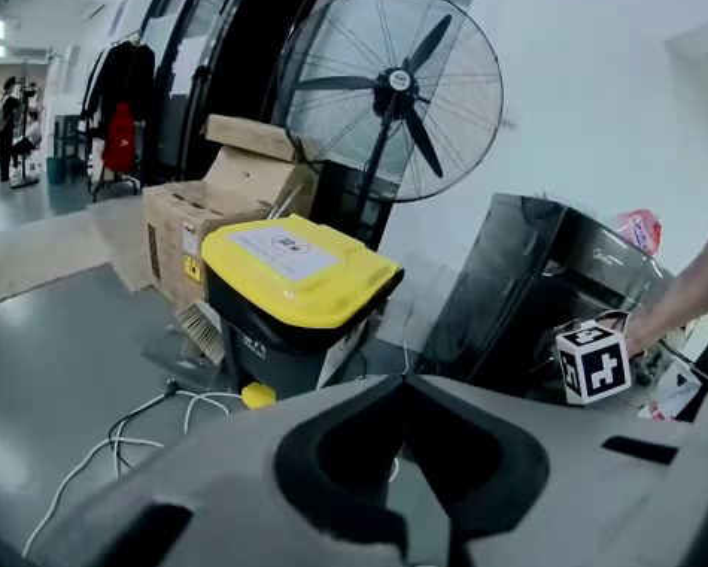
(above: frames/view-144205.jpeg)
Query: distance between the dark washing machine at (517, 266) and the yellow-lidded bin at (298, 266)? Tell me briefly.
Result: Approximately 43.7 centimetres.
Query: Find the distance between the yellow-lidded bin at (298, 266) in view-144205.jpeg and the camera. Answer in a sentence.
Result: It's about 43.9 centimetres away.
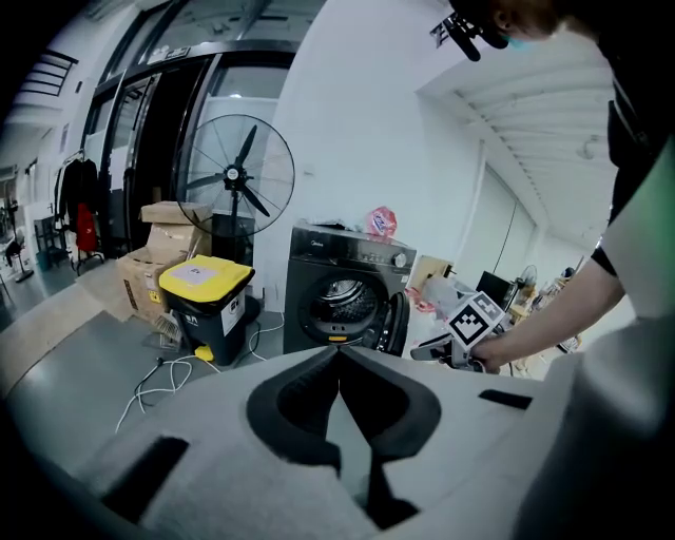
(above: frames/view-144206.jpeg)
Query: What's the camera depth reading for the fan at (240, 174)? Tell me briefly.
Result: Maybe 82.3 centimetres.
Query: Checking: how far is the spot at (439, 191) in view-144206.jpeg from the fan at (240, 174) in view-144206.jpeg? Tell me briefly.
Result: approx 183.3 centimetres
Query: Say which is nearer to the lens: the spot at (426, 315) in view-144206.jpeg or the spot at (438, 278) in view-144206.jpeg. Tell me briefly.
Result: the spot at (426, 315) in view-144206.jpeg
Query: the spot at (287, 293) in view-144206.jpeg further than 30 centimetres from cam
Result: yes
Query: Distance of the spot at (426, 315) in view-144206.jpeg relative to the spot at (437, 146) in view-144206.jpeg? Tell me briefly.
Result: About 168.7 centimetres, straight-line.
